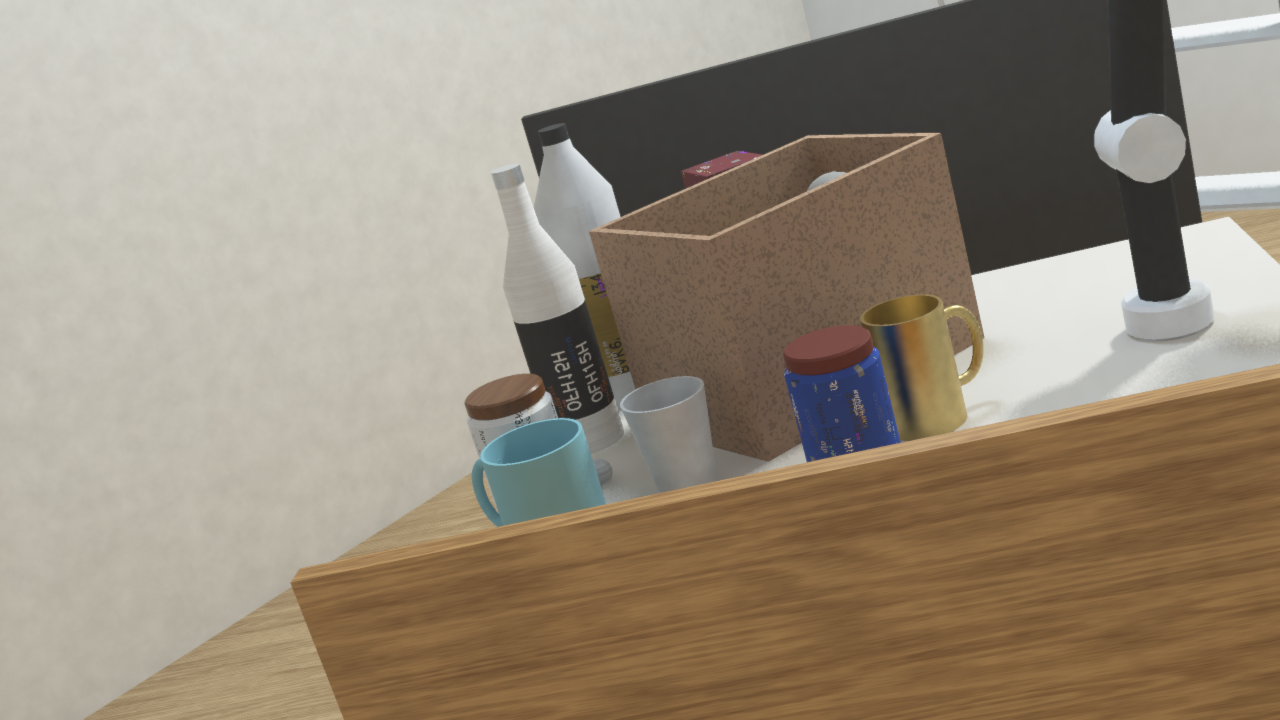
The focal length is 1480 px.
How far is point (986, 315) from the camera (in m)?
1.581
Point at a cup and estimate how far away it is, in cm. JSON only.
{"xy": [672, 431], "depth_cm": 131.9}
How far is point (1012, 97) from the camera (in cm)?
184.4
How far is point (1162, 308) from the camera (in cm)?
137.3
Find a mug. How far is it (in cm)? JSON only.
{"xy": [922, 362], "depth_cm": 130.2}
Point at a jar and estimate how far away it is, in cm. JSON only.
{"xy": [839, 392], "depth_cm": 121.5}
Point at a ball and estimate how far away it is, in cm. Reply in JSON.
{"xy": [603, 470], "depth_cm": 142.0}
